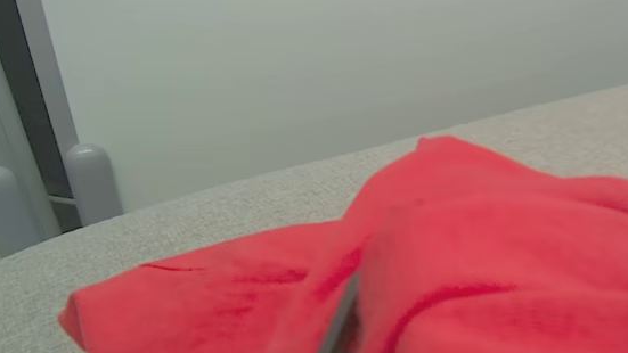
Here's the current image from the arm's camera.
camera range to pixel [212, 234] (m) ... 0.283
measured distance pixel [212, 234] to pixel [146, 179] (m) ... 0.362
pixel [272, 277] depth (m) ... 0.153
range delta pixel [455, 40] minus pixel [157, 30] (m) ... 0.169
depth at pixel [147, 142] (m) ... 0.600
pixel [146, 179] or pixel [614, 156] farther away ... pixel [146, 179]
Euclidean distance pixel [157, 30] to pixel [272, 277] (m) ... 0.444
